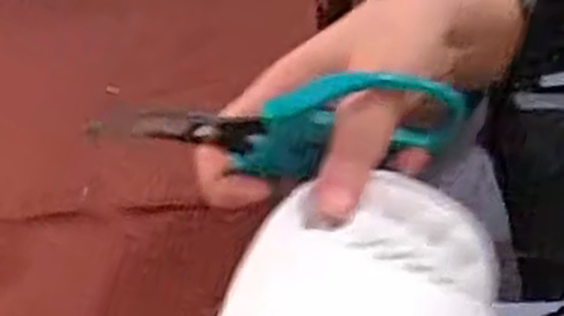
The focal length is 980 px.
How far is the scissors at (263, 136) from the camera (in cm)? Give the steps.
Edge pixels: (90, 131), (472, 100)
True size parallel to the image plane ≈ 14.9 cm
Apparent size = √((472 − 90)² + (131 − 100)²) = 383 px
Distance = focal length × true size / apparent size = 980 × 14.9 / 383 = 38.1 cm
